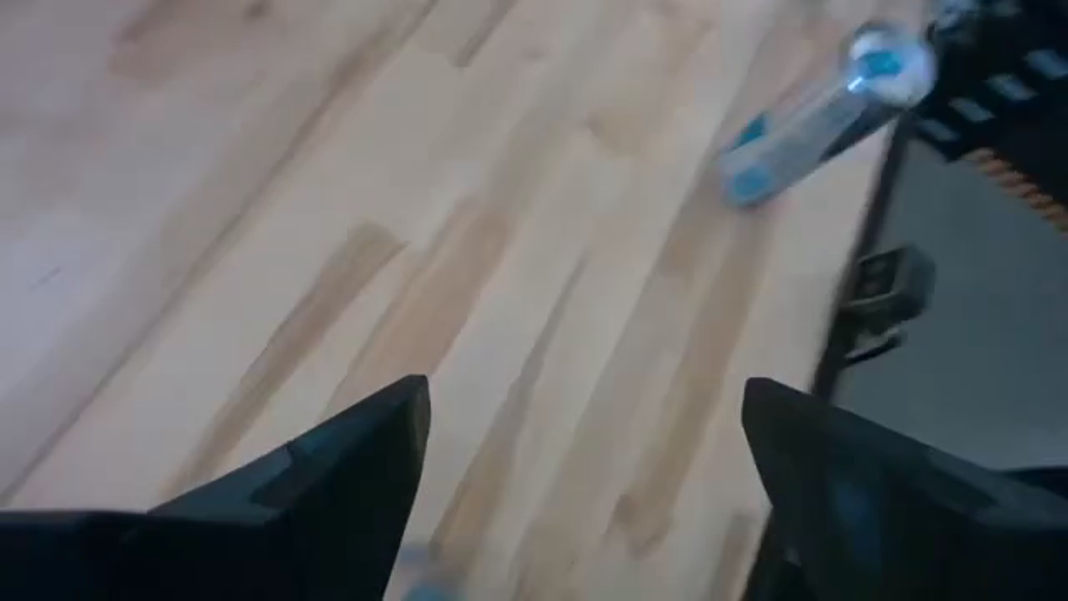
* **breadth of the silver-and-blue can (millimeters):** 49
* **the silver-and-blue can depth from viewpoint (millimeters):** 281
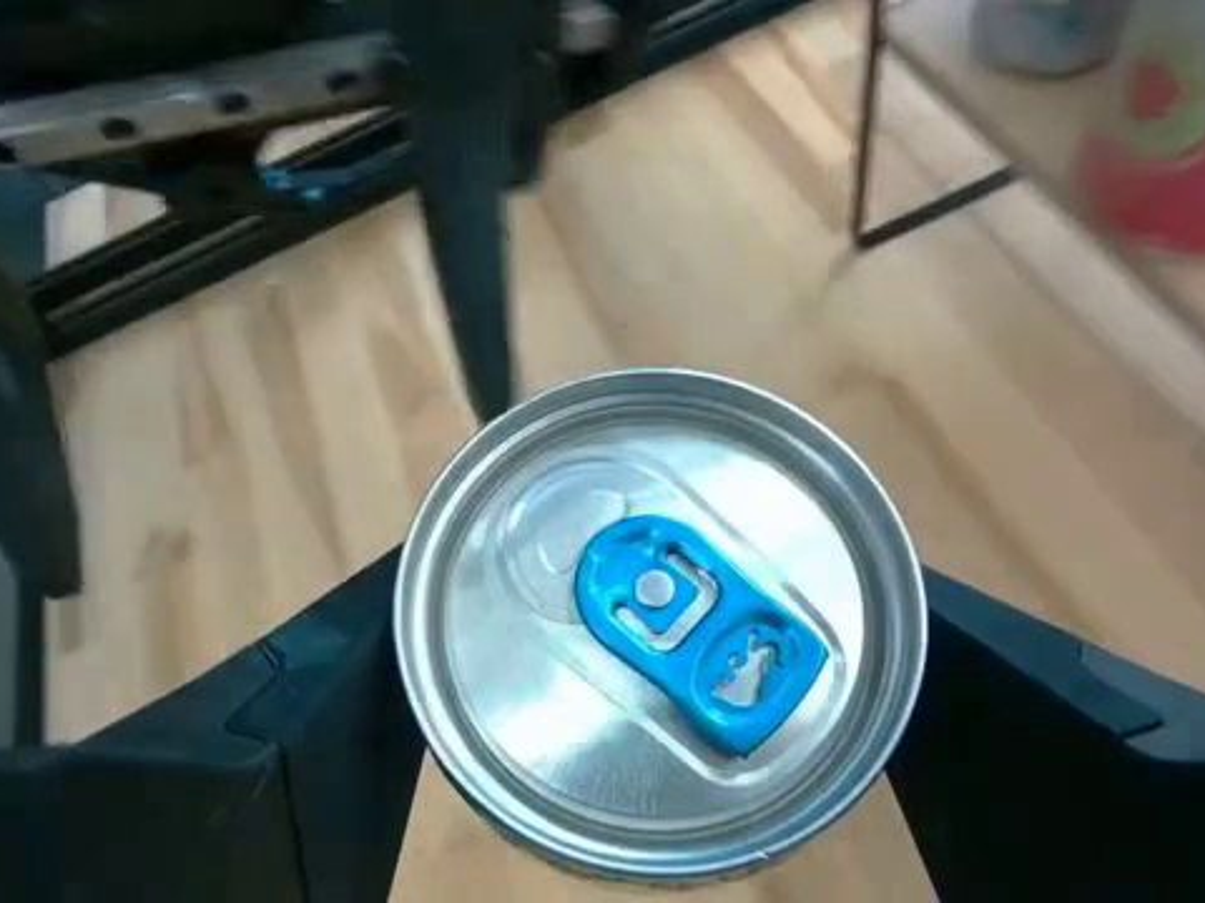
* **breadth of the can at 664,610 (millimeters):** 51
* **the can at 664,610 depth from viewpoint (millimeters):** 80
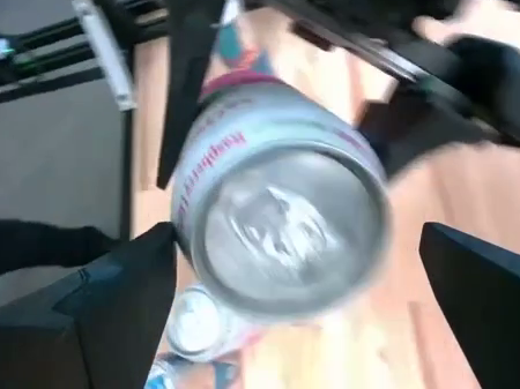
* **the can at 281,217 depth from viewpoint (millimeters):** 95
